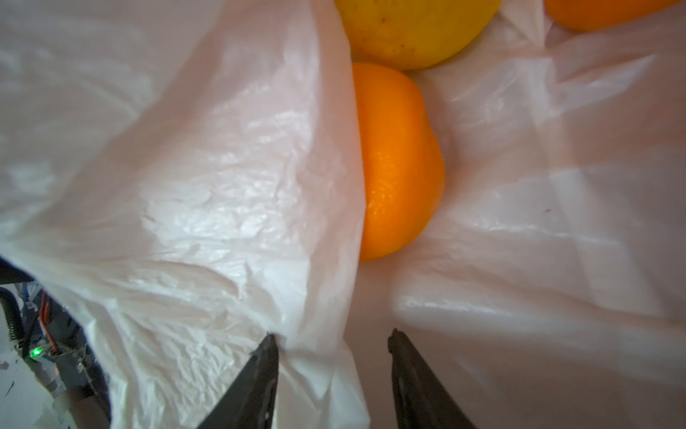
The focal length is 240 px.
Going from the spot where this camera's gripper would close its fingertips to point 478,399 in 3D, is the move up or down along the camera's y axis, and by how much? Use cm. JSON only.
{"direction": "down", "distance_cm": 2.3}

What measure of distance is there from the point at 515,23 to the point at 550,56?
19 millimetres

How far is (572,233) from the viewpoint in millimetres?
87

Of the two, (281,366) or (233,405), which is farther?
(281,366)

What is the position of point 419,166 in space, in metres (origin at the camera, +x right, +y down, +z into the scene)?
(0.027, -0.012, 0.078)

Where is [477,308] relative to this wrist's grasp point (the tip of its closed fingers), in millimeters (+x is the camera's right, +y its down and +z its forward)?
(59, -12, 3)

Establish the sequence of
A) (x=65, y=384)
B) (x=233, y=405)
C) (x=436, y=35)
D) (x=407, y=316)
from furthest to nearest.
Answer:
(x=65, y=384)
(x=407, y=316)
(x=436, y=35)
(x=233, y=405)

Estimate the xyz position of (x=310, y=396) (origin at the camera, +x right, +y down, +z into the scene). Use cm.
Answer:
(-1.0, 7.0, 9.4)

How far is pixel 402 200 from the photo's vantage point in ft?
0.256

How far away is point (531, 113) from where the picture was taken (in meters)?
0.091

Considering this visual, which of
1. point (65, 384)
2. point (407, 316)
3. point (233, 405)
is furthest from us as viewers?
point (65, 384)

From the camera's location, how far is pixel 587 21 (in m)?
0.081

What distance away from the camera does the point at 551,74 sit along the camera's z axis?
0.285 feet

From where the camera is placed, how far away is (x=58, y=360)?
221 mm

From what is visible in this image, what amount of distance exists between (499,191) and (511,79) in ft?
0.132

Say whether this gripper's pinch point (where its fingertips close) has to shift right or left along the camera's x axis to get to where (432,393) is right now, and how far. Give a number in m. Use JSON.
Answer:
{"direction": "right", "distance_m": 0.027}

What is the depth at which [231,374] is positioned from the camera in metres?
0.103

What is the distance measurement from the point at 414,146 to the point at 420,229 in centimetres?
2.9

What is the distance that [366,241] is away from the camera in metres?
0.081

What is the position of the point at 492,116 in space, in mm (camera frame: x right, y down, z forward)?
(64, -34, 97)

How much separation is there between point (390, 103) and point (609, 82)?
7.7 centimetres

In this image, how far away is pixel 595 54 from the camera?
85mm

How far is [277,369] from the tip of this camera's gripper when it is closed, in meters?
0.022

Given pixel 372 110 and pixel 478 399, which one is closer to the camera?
pixel 372 110

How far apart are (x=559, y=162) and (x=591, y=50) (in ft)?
0.127

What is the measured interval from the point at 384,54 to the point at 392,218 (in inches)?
2.14
